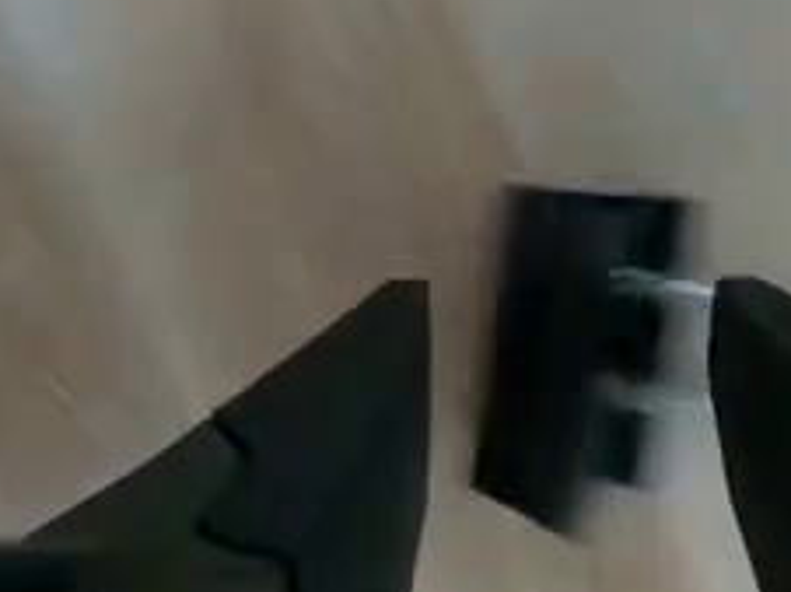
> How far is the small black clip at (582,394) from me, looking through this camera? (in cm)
That's 12.0 centimeters.
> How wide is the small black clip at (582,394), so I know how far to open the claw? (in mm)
Probably around 19 millimeters.
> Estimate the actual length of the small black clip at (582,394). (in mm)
Approximately 37 millimeters.
